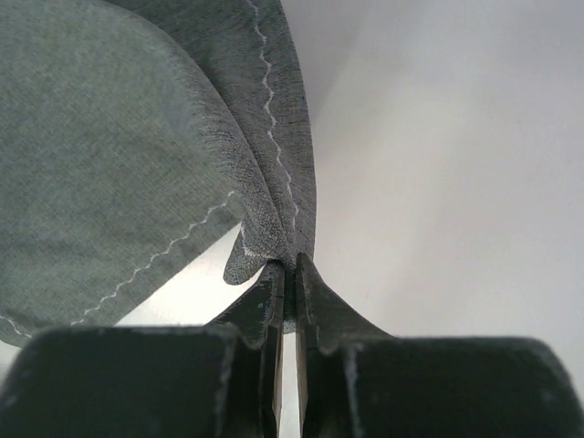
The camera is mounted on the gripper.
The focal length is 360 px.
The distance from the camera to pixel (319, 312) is eighty-five millimetres.
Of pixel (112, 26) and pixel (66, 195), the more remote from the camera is pixel (66, 195).
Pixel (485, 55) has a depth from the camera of two hundred forty-four millimetres.
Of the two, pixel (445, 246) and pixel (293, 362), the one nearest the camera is pixel (293, 362).
